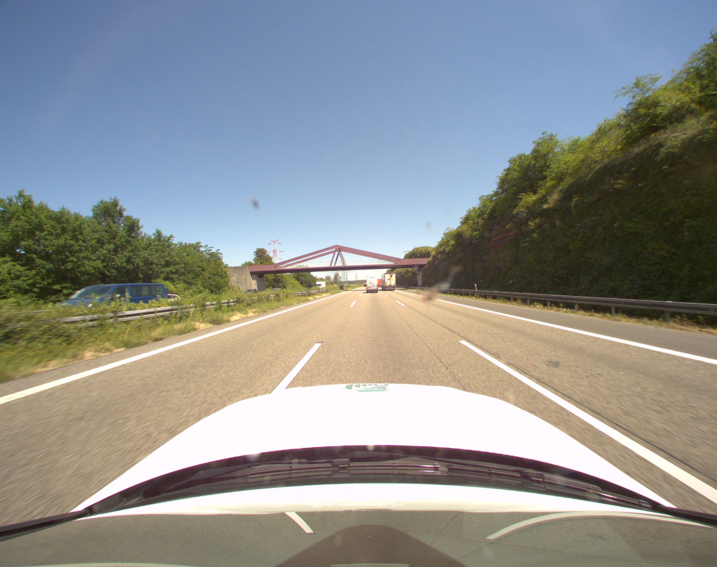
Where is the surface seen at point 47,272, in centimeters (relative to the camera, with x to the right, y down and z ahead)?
(-3033, -94, 2572)

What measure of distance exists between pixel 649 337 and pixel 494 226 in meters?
25.5

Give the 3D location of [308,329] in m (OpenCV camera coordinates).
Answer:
(-1.89, 1.63, 9.27)

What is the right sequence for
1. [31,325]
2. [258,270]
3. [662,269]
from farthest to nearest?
[258,270] > [662,269] > [31,325]

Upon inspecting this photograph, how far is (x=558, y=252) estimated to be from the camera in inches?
718

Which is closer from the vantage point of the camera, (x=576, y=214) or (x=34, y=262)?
(x=576, y=214)

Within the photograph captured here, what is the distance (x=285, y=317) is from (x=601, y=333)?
1181 centimetres

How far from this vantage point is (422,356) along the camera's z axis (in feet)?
18.3

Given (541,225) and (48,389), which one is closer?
(48,389)

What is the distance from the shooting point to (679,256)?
11084 millimetres

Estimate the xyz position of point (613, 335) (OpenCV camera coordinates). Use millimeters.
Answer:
(6802, 1429, 7309)

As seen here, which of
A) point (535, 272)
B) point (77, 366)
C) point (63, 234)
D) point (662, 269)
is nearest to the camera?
point (77, 366)

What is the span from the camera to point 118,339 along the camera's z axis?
24.1 ft

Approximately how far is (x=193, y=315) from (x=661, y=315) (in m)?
19.1

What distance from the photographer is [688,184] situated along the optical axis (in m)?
11.2

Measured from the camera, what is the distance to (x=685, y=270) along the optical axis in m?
10.9

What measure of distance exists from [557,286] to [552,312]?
6.08m

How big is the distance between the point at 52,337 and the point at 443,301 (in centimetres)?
2113

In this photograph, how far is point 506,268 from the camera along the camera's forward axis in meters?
25.7

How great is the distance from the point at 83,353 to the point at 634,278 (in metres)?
20.4

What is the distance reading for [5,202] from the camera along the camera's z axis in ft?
82.2

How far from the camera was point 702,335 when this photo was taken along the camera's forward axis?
7018 millimetres

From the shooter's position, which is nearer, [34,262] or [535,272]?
[535,272]
